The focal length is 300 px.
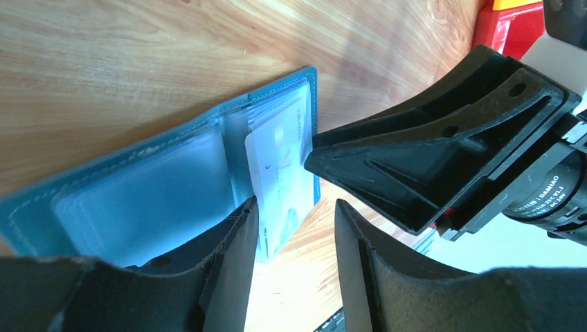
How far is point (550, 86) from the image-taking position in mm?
125

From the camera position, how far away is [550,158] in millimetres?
136

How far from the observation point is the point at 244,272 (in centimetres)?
10.2

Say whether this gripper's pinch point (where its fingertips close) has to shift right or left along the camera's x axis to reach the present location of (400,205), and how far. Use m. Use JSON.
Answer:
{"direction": "right", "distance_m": 0.061}

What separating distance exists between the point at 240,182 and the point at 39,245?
3.17 inches

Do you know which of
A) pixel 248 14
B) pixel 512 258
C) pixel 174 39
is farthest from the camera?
pixel 512 258

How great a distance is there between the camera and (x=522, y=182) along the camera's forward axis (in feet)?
0.478

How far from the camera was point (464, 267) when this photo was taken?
711 mm

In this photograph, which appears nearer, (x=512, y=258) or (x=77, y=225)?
(x=77, y=225)

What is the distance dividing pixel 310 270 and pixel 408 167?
151mm

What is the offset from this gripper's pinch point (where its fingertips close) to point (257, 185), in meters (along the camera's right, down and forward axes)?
(-0.020, -0.009, 0.004)

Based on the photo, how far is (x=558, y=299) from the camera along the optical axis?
31 mm

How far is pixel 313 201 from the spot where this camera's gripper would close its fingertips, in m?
0.074

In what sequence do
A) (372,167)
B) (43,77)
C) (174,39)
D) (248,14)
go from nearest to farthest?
(43,77)
(174,39)
(248,14)
(372,167)

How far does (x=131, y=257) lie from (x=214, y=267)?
0.217 feet

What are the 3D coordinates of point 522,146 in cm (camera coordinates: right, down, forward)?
(10.3, -1.0, 13.7)

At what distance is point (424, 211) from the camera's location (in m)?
0.168

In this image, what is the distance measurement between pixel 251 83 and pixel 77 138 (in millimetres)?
79

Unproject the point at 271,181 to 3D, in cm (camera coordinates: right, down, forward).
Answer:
(-1.5, 0.7, 16.3)

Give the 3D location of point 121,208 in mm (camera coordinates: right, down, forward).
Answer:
(-67, 15, 111)

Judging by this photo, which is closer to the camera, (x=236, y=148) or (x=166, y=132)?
(x=166, y=132)

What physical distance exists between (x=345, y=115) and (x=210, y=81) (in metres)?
0.125

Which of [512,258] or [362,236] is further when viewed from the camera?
[512,258]

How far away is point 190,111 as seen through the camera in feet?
0.424

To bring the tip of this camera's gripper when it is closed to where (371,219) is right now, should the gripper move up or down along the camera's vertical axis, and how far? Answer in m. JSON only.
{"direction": "down", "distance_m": 0.043}

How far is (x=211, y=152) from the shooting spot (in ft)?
0.451

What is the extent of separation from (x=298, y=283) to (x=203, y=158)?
0.553 ft
